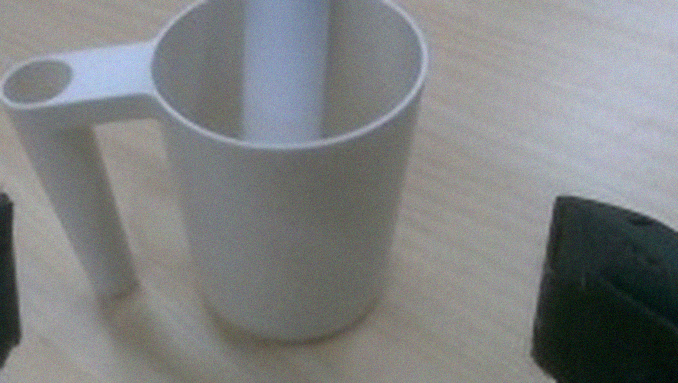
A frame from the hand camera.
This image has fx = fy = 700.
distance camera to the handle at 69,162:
0.19 metres
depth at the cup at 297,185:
0.17 metres
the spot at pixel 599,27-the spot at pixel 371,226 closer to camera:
The spot at pixel 371,226
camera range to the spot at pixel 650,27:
0.36 metres
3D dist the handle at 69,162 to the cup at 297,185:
0.07 metres
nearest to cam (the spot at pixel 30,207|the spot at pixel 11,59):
The spot at pixel 30,207
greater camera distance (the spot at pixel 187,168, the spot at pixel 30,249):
The spot at pixel 30,249
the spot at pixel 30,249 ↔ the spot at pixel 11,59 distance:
0.13 metres
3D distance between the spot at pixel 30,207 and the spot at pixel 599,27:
0.28 metres
